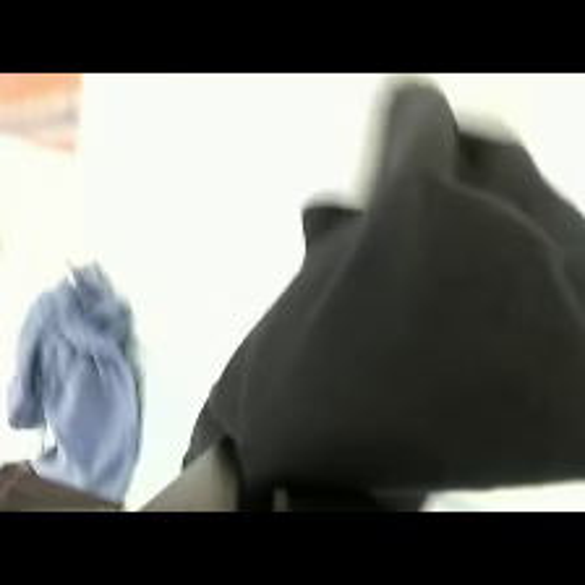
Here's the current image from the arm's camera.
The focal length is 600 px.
Query: What's the range from the camera to the point at (207, 108)?
(A) 0.579 meters (B) 0.996 meters
Result: A
Query: From where the camera stands, is the point at (74, 231) or the point at (210, 283) closer?
(A) the point at (74, 231) (B) the point at (210, 283)
Result: B
Query: What's the straight distance from the point at (293, 210) over to the point at (74, 231)?
(A) 0.418 meters (B) 0.917 meters
Result: A
Query: depth of the point at (194, 291)
(A) 0.175 meters (B) 0.594 meters (C) 0.323 meters (D) 1.095 meters
Result: B
Query: Depth of the point at (53, 406) from the viewer?
(A) 1.330 meters (B) 4.672 meters (C) 2.492 meters (D) 0.709 meters
Result: D
Query: How far off is the point at (158, 466) from whoever took this picture?
(A) 0.634 meters (B) 1.082 meters
Result: A
